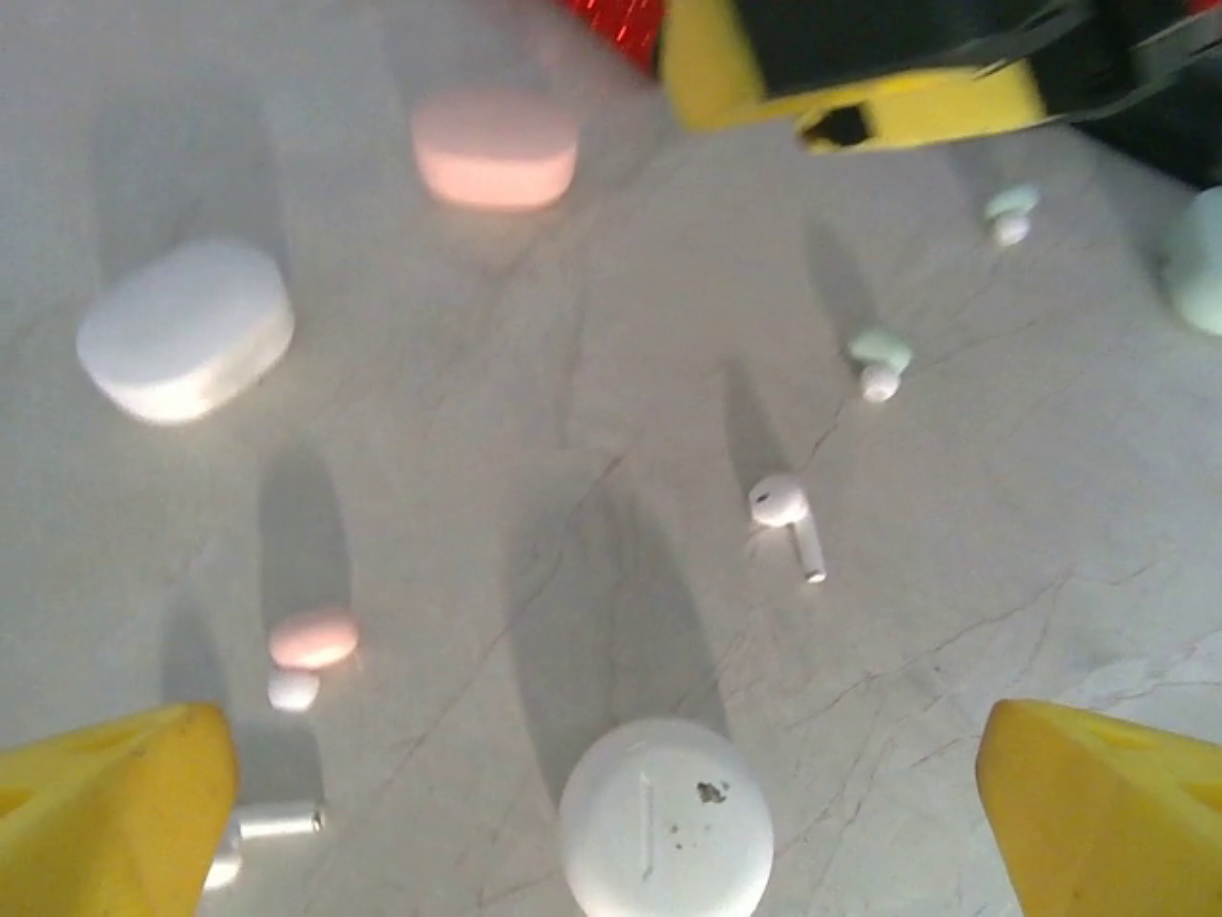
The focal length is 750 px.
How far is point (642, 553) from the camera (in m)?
0.217
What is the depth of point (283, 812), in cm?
17.4
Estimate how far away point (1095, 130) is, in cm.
33.2
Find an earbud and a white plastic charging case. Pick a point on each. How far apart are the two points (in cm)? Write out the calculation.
Earbud: pixel (778, 501), depth ≈ 22.0 cm
White plastic charging case: pixel (663, 810), depth ≈ 16.6 cm
Difference in the image plane ≈ 7.6 cm
Depth difference = 22.0 - 16.6 = 5.4 cm
Distance = √(difference in the image plane² + depth difference²) = √(7.6² + 5.4²) = 9.3 cm
